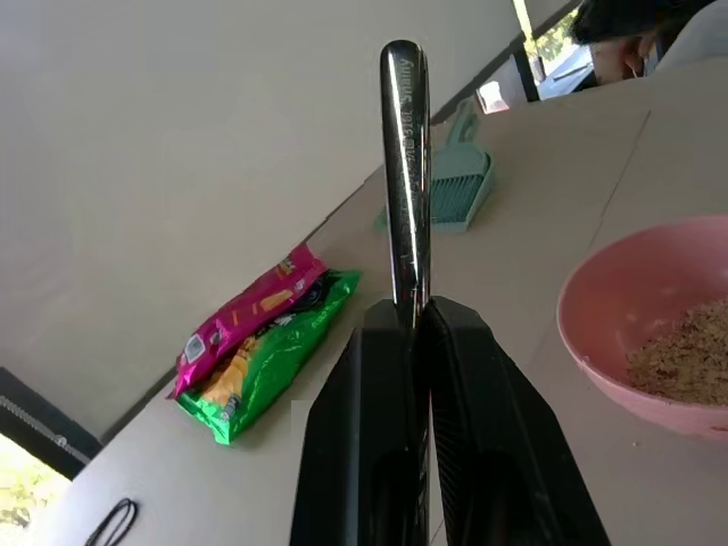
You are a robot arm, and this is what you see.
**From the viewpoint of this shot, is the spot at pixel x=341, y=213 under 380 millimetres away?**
Nope

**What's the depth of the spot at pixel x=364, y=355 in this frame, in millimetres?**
72 millimetres

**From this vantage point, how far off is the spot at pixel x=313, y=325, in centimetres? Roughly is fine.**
43 centimetres

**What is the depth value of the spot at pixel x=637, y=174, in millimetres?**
385 millimetres

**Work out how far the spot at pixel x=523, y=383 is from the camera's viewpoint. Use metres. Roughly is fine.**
0.07 metres

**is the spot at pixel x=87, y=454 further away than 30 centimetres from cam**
Yep

